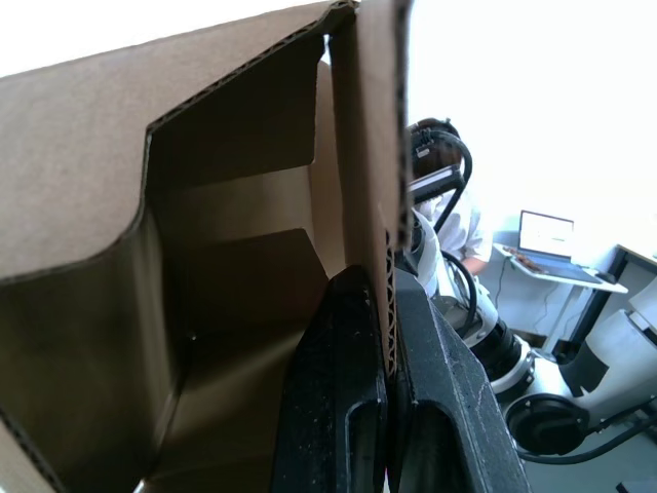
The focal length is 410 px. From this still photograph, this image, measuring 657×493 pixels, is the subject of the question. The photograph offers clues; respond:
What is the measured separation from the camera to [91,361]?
3.54 inches

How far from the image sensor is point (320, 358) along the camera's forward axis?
0.213ft

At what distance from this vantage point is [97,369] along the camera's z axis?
0.091 metres

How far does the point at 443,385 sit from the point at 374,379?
10mm

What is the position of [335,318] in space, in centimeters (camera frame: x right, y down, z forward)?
(0.1, 1.3, 7.1)

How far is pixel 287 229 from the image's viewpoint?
16.8 centimetres

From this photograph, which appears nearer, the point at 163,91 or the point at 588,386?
the point at 163,91

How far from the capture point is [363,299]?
7.5cm

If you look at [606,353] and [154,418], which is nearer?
[154,418]

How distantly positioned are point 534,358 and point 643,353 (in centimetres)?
7.8

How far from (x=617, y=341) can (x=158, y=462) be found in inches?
14.21

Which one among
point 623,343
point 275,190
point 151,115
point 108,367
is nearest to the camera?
point 151,115

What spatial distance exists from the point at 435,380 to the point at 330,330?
1.9cm

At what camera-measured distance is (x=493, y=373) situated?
339 mm

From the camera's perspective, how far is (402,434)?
6.0 centimetres

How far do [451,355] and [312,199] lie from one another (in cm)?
11.3

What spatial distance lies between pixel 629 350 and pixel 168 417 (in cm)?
35.2

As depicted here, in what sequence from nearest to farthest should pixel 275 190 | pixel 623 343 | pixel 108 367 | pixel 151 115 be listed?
pixel 151 115 → pixel 108 367 → pixel 275 190 → pixel 623 343

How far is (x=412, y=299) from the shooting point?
75 millimetres

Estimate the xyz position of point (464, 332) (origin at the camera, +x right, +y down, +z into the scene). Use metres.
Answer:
(0.111, 0.072, 0.331)

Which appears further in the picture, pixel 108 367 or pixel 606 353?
pixel 606 353

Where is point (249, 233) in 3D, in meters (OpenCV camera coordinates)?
(-0.033, -0.004, 0.165)

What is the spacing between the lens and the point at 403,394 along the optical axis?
60mm
